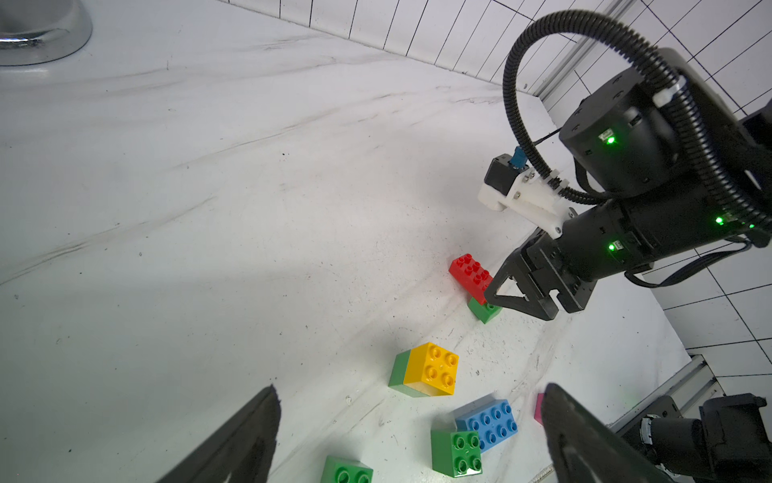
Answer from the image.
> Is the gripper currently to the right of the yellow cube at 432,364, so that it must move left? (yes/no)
No.
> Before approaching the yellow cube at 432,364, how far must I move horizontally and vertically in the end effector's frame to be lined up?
Right: 2.9 cm and down: 10.1 cm.
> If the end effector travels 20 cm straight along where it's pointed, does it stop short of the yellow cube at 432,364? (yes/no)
No.
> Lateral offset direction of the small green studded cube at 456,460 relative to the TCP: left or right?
Right.
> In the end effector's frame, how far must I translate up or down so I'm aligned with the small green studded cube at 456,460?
Down: 18.0 cm.
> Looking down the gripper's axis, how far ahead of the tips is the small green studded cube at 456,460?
7.0 cm.
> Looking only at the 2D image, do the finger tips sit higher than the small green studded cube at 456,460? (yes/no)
Yes.
